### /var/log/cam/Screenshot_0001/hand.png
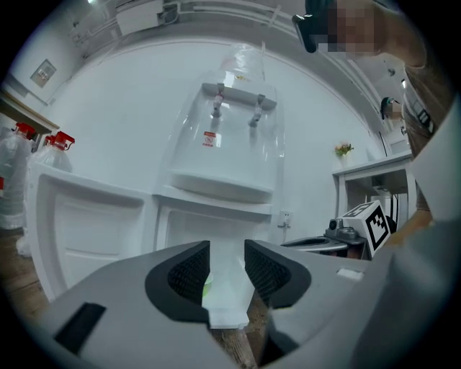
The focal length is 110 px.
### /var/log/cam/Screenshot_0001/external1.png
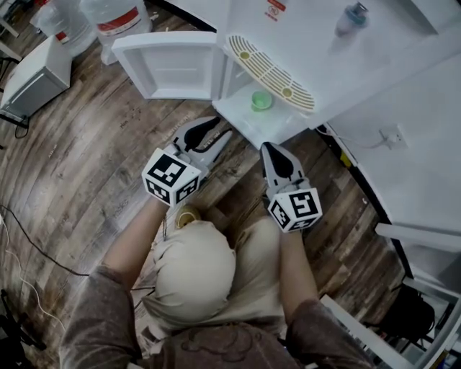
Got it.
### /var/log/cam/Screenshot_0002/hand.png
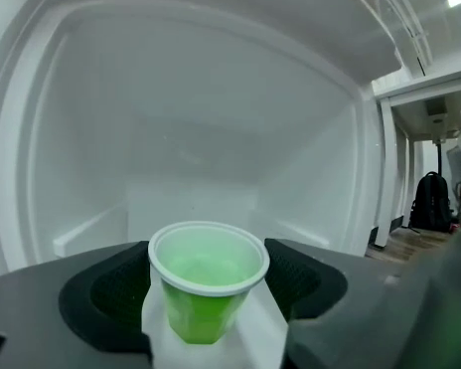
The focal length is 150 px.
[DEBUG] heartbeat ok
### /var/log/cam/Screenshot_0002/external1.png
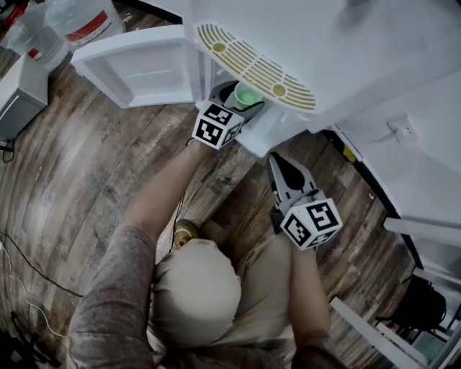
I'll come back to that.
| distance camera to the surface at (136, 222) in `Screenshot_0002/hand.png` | 20 cm |
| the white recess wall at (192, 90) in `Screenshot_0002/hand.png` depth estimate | 14 cm |
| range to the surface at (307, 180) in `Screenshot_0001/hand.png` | 61 cm |
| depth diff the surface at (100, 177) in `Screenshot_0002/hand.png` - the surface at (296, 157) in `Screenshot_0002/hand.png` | -6 cm |
